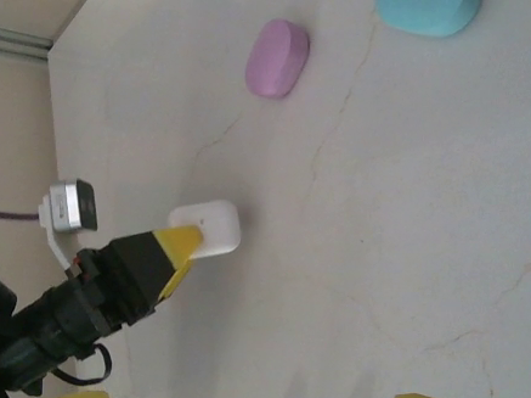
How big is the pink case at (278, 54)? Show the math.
Real size ~ 5.8 cm
Opposite edges: (258, 95), (294, 25)
Apparent size = sqrt((294 - 258)**2 + (95 - 25)**2) = 79 px
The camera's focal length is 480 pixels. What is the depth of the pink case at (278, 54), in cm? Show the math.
Depth = focal length * real size / apparent size = 480 * 5.8 / 79 = 35.2 cm
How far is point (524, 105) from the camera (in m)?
0.25
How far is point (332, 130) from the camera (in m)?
0.35
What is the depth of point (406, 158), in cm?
30.7
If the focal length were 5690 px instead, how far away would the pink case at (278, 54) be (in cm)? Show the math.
Depth = focal length * real size / apparent size = 5690 * 5.8 / 79 = 417.7 cm
